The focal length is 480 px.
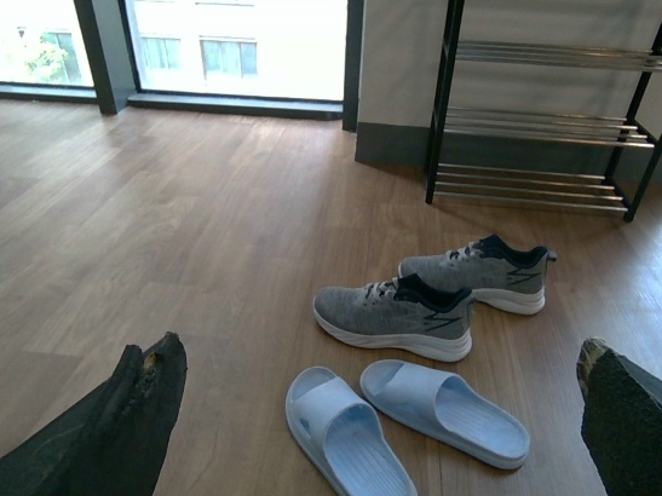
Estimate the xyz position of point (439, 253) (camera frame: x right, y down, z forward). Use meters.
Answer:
(0.223, 0.011, 0.989)

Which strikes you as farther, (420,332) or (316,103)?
(316,103)

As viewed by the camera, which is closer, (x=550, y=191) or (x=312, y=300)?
(x=312, y=300)

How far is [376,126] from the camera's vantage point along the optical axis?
1324 mm

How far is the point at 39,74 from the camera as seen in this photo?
6.485 feet

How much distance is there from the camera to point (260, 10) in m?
1.802

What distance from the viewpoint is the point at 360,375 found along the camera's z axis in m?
0.721

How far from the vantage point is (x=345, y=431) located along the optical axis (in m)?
0.623

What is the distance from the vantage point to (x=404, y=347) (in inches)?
29.91

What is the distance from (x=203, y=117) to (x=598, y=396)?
183.9cm

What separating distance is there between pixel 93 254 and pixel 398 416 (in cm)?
69.7

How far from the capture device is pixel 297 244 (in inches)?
40.11

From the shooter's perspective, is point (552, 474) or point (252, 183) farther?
point (252, 183)

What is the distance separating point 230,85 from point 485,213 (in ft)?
4.173

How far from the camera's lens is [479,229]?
1.074 m

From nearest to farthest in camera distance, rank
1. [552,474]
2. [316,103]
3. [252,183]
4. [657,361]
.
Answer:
[552,474]
[657,361]
[252,183]
[316,103]

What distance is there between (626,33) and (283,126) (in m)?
1.043

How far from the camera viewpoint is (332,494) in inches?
22.81

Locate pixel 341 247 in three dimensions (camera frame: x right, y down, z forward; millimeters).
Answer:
(23, -1, 1008)

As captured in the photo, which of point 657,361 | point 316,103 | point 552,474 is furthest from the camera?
point 316,103

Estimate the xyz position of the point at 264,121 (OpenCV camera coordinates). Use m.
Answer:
(-0.239, -0.455, 1.741)

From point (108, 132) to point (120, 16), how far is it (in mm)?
470

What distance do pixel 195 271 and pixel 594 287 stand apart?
0.762 metres
